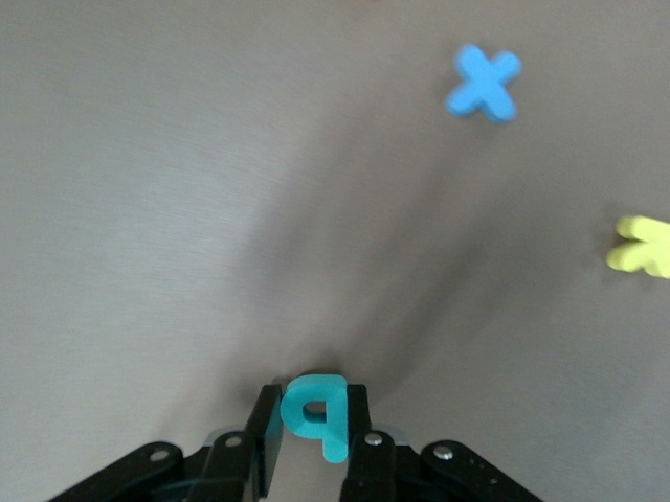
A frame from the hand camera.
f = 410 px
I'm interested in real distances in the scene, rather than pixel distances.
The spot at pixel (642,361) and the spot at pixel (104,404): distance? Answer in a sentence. The spot at pixel (104,404) lies at a distance from the spot at pixel (642,361) of about 22.1 centimetres.
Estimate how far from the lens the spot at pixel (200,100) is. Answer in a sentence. Seen from the camera, the spot at pixel (200,100) lies at a depth of 15.3 centimetres.
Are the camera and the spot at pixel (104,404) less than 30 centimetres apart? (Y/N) Y.
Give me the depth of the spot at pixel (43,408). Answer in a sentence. In this image, the depth of the spot at pixel (43,408) is roughly 16.0 centimetres.
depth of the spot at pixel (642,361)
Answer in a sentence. From the lens, the spot at pixel (642,361) is about 16.8 centimetres away.
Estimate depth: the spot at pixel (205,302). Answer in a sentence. The distance between the lens and the spot at pixel (205,302) is 15.9 centimetres.
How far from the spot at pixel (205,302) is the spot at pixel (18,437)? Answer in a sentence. A straight line from the spot at pixel (18,437) to the spot at pixel (205,302) would be 9.2 centimetres long.
